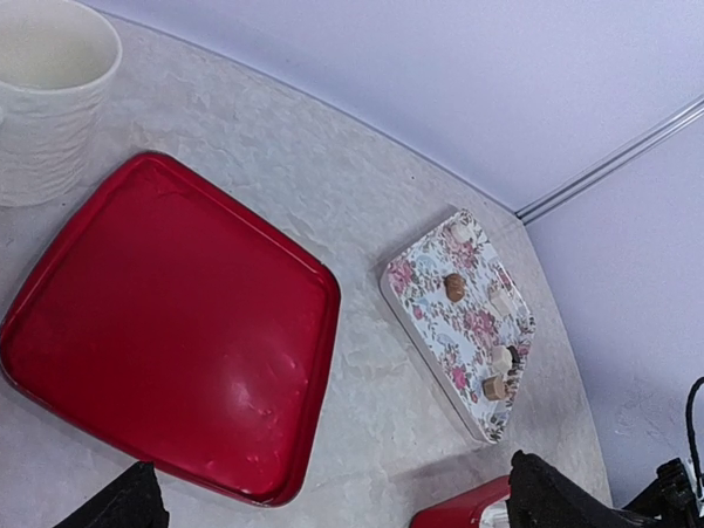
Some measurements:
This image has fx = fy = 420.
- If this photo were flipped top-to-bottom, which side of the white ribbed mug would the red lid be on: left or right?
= right
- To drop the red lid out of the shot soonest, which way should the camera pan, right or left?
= right
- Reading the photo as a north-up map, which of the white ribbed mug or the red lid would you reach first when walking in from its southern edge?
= the red lid
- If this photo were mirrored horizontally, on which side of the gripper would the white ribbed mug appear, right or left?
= right
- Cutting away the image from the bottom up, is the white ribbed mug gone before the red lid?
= no
